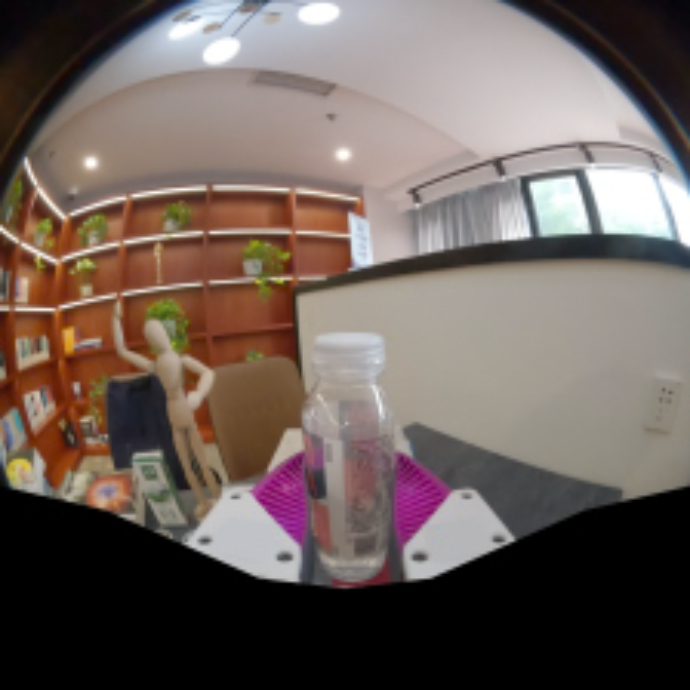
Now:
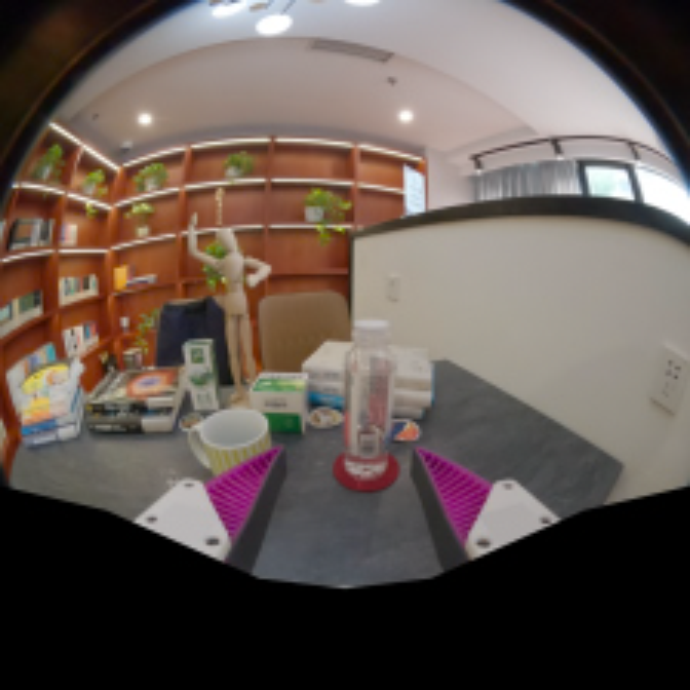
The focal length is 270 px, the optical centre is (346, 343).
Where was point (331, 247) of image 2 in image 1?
[272, 301]
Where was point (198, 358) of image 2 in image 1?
[152, 475]
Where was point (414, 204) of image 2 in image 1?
[360, 254]
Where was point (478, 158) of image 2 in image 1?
[417, 191]
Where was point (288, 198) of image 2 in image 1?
[226, 251]
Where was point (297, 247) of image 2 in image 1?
[238, 304]
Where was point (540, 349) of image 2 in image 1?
[523, 404]
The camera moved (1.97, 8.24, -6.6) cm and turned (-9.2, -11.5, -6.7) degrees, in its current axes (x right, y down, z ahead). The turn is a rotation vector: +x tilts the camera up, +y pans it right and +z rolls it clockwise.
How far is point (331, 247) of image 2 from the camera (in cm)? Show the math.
In image 1: (272, 301)
Lens distortion: small
Without the rotation = (272, 301) rotated by (9.2, 11.5, 6.7) degrees = (334, 252)
Shift in y = 252 − 247 = 5 px, too small to triangulate
Depth by eye ≈ 242.6 cm
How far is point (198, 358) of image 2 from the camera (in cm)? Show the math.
In image 1: (152, 475)
Lens distortion: too large to triangulate
Depth by eye ≈ 41.6 cm
